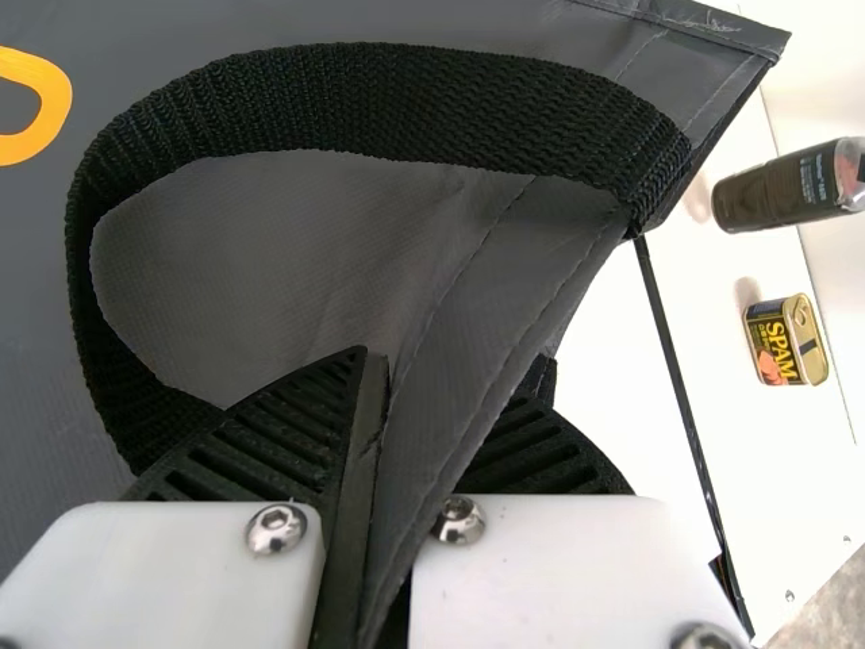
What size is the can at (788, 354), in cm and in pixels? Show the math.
Real size ≈ 9.3 cm
Edges: (776, 301), (796, 384)
Size in pixels = √((796 − 776)² + (384 − 301)²) = 85 px
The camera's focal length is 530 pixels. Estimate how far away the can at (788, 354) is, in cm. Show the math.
Distance = focal length × real size ÷ size in pixels = 530 × 9.3 ÷ 85 = 58.0 cm
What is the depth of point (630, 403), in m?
0.484
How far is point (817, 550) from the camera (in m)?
0.597
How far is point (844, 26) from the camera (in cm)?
58.3
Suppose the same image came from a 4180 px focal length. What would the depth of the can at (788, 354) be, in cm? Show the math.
Distance = focal length × real size ÷ size in pixels = 4180 × 9.3 ÷ 85 = 457.3 cm
